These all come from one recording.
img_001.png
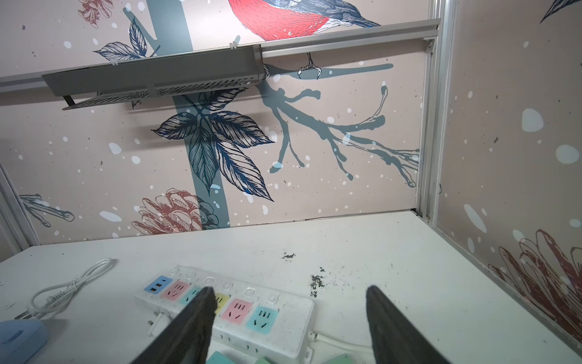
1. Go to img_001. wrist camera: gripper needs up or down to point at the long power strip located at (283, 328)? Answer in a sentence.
Go down to aim at the long power strip located at (283, 328).
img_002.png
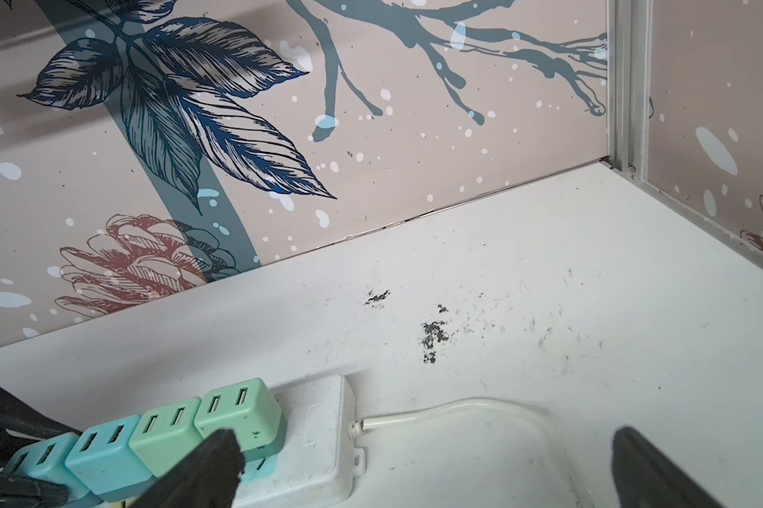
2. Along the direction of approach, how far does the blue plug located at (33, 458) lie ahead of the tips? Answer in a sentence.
The blue plug located at (33, 458) is 9.4 centimeters ahead.
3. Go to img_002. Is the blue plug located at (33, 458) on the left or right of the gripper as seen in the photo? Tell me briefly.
Easy: left.
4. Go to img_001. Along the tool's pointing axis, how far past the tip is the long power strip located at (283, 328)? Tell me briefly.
Around 9.2 centimeters forward.
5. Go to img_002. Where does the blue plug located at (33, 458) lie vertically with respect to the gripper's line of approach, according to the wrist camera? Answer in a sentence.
Move 14.3 centimeters down.
